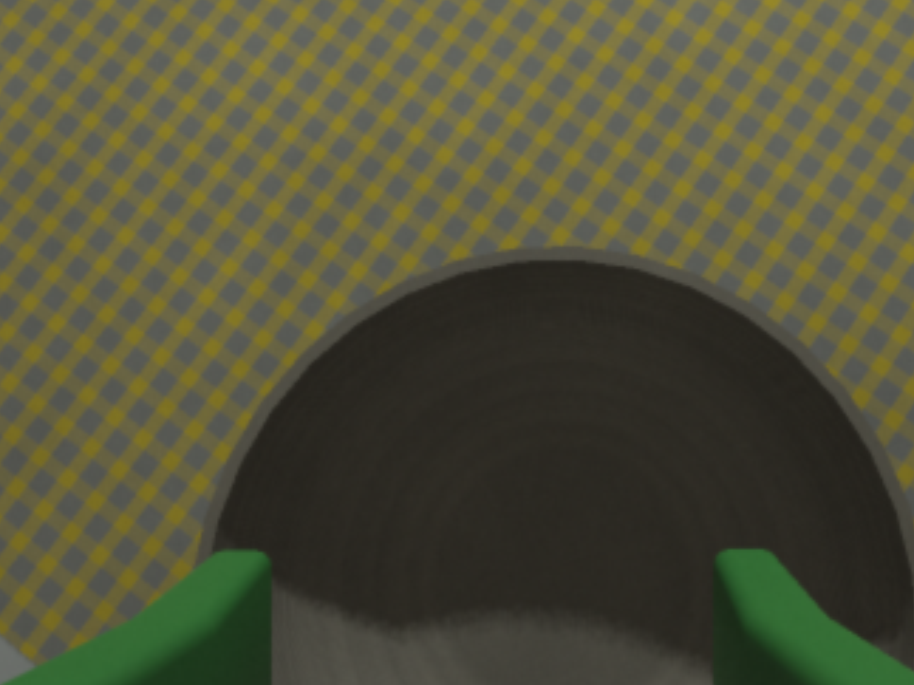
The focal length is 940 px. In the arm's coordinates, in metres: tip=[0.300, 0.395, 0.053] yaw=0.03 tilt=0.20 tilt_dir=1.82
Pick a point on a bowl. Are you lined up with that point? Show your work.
Bowl: at (541, 595)
Spot straight below the gripper: (535, 543)
Gap right in the picture ≈ 0.002 m
Gap up in the picture ≈ -0.013 m
Picture right, in the arm's axes = (cos(yaw), sin(yaw)) = (cos(0.03), sin(0.03)) = (1.000, 0.030)
Picture up, in the arm's axes = (-sin(yaw), cos(yaw)) = (-0.030, 1.000)
Move = gap right * picture right + gap up * picture up = 0.002 * (1.000, 0.030) + (-0.013) * (-0.030, 1.000) = (0.002, -0.013) m
New position = tip + move = (0.300, 0.395) + (0.002, -0.013) = (0.302, 0.382) m
Length of the move = sqrt(0.002^2 + (-0.013)^2) = 0.013 m
Lined up (within 0.02 m)? 0.013 < 0.02, so yes
